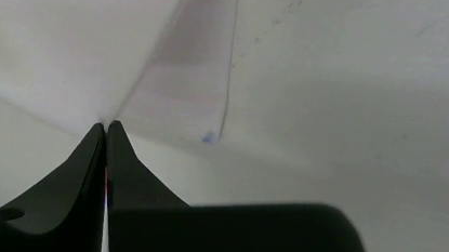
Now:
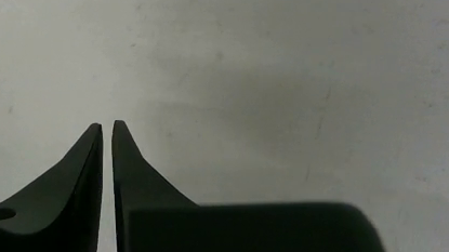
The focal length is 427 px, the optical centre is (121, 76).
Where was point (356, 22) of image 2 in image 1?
out of view
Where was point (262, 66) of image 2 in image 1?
out of view
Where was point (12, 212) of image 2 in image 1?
on the gripper
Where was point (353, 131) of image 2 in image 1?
out of view
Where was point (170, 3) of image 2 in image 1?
out of view
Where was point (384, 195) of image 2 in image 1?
out of view
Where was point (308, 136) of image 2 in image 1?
out of view
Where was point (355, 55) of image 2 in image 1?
out of view
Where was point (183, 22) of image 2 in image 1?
out of view
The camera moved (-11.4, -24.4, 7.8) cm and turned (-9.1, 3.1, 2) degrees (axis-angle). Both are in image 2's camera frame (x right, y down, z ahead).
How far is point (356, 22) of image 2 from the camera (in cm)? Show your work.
Same point in image 1: out of view, so can't triangulate
Estimated depth ~ 12.6 cm
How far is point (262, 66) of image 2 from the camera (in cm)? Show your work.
Same point in image 1: out of view, so can't triangulate
Estimated depth ~ 14.9 cm
